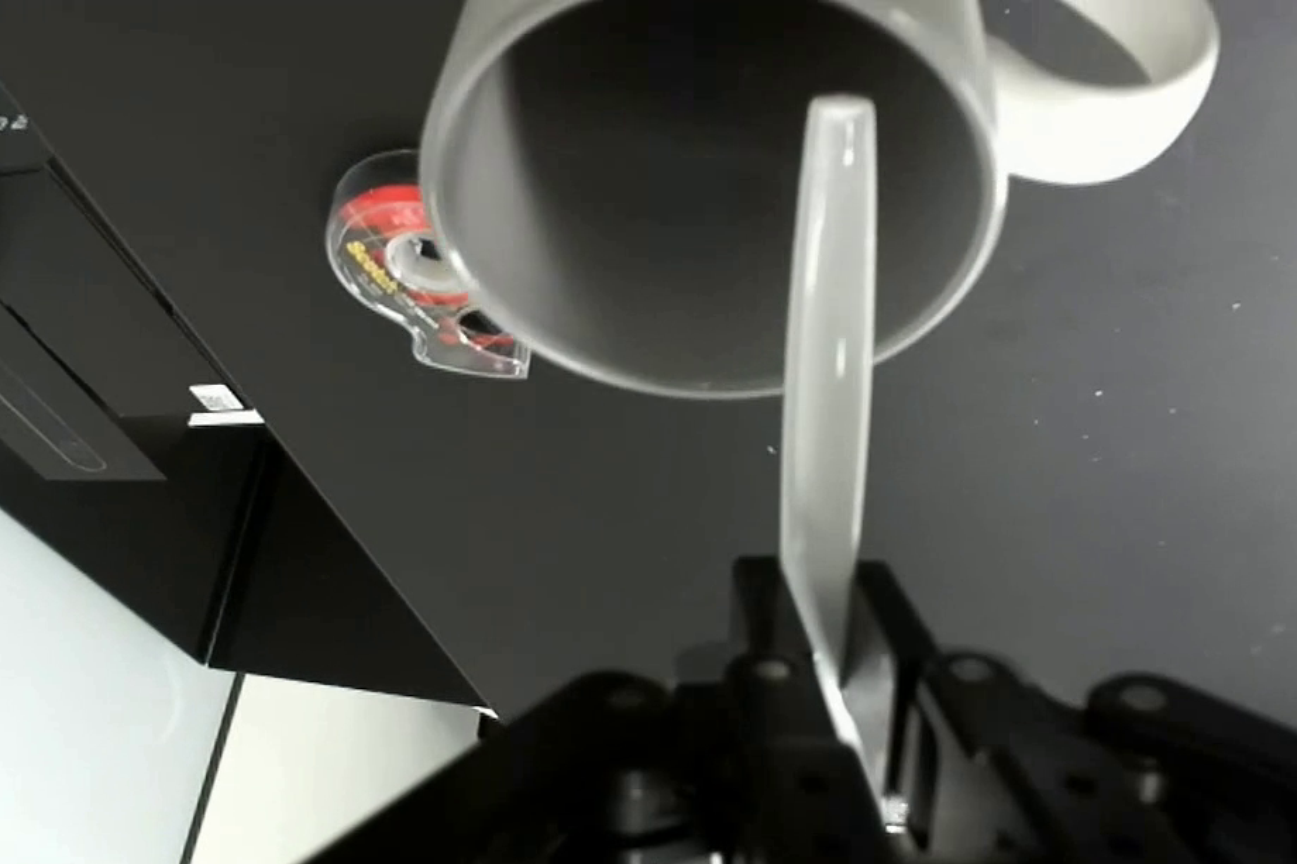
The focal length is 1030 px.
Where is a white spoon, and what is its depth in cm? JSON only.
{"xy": [832, 353], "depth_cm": 15.1}
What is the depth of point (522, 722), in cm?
11.7
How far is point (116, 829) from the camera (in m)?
1.026
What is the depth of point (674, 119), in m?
0.214
